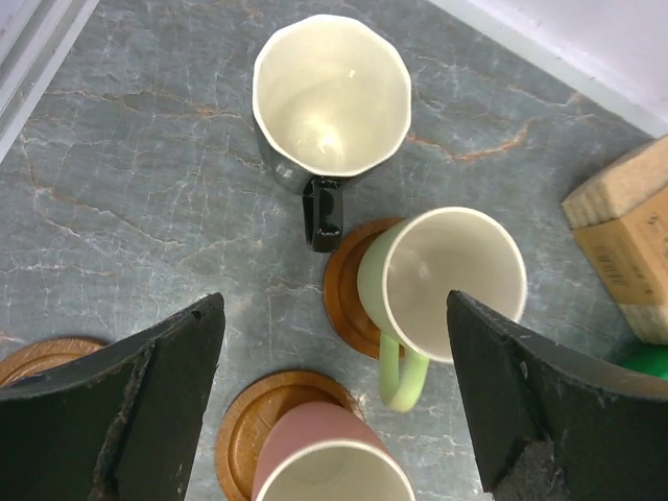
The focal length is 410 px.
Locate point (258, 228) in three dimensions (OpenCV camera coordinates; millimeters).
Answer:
(-61, -18, 307)

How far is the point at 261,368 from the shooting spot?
30.0cm

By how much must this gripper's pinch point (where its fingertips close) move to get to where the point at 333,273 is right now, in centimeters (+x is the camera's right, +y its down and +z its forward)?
(-0.3, -0.3, 15.6)

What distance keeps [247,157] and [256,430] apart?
20.0 cm

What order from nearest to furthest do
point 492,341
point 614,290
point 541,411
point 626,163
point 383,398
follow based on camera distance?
point 541,411
point 492,341
point 383,398
point 626,163
point 614,290

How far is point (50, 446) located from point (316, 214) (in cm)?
16.3

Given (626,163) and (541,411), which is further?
(626,163)

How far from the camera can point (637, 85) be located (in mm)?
374

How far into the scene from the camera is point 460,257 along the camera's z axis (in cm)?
26.7

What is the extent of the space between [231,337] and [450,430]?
188 millimetres

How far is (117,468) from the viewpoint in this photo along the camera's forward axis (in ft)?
0.259

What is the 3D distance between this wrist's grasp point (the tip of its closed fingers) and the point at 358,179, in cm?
9.6

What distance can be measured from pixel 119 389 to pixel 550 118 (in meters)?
0.393

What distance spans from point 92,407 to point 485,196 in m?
0.330

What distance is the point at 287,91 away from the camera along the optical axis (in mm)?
260

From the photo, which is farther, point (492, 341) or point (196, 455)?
point (196, 455)

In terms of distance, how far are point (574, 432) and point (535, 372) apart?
0.050 ft

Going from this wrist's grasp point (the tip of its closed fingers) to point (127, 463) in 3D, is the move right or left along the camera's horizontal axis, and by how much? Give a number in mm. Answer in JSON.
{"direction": "left", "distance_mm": 41}

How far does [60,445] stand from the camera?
63 mm

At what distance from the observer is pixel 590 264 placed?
357 millimetres

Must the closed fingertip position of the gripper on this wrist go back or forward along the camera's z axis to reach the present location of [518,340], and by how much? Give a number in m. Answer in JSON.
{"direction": "back", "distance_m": 0.052}

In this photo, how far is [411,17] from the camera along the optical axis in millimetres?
347

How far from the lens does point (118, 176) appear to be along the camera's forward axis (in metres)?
0.290

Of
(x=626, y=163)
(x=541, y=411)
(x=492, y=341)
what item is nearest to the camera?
(x=541, y=411)

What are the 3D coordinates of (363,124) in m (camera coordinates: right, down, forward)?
(0.015, -0.084, 0.269)

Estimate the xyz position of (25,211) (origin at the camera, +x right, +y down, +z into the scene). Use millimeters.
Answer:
(-216, -28, 277)

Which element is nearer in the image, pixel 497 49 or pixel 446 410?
pixel 446 410
